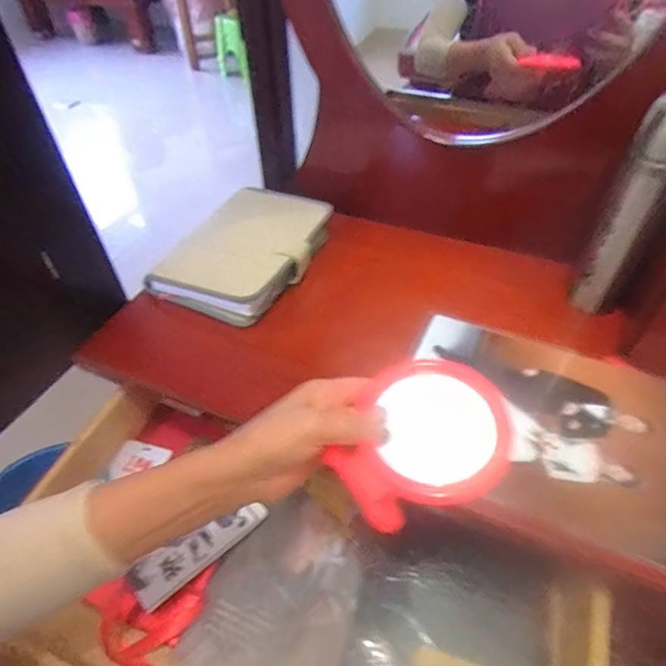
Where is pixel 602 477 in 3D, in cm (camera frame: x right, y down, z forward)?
(24.7, 13.3, 42.7)

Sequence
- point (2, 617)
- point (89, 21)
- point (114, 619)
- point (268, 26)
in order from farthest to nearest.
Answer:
point (89, 21) > point (268, 26) > point (114, 619) > point (2, 617)

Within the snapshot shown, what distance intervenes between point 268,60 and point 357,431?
52.3cm

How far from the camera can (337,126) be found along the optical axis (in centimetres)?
65.2

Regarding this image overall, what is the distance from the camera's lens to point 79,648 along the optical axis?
17.59 inches

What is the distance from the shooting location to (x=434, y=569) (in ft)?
1.540

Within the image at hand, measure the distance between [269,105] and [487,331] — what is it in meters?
0.441

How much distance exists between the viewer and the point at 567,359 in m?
0.517

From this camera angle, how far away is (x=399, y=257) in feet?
1.986

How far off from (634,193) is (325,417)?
400 millimetres

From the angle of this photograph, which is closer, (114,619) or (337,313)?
(114,619)

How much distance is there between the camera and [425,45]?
40.61 inches

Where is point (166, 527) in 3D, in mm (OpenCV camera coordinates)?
(-109, 128, 306)

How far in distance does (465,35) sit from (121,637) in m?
1.244

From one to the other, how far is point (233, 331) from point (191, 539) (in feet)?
0.761

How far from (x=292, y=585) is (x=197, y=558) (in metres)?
0.103

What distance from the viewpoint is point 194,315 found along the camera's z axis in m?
0.555

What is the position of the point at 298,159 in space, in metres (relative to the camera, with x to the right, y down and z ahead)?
(-0.050, -0.255, 0.683)

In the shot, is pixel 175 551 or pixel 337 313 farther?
pixel 337 313

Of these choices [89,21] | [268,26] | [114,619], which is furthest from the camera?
[89,21]

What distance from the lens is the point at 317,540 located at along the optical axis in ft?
1.659

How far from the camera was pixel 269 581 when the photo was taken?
19.11 inches

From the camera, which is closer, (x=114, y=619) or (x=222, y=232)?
(x=114, y=619)
